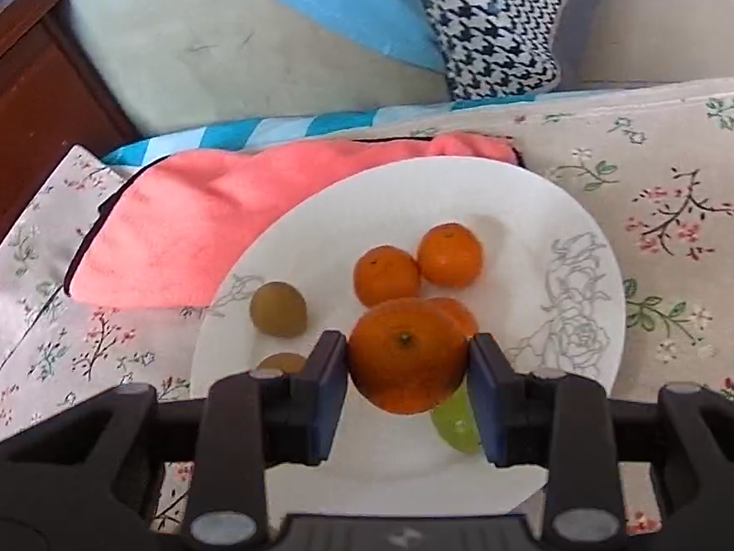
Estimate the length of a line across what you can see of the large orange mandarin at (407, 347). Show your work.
Real size ≈ 2.6 cm
Endpoints: (407, 298), (407, 413)
Size in the image = 413 - 298 = 115 px
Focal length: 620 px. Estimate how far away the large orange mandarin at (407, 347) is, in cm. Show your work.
Distance = focal length × real size / size in the image = 620 × 2.6 / 115 = 14.0 cm
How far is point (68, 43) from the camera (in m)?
0.493
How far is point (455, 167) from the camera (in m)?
0.328
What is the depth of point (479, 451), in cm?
22.2
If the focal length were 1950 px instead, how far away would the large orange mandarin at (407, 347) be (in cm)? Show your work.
Distance = focal length × real size / size in the image = 1950 × 2.6 / 115 = 44.1 cm
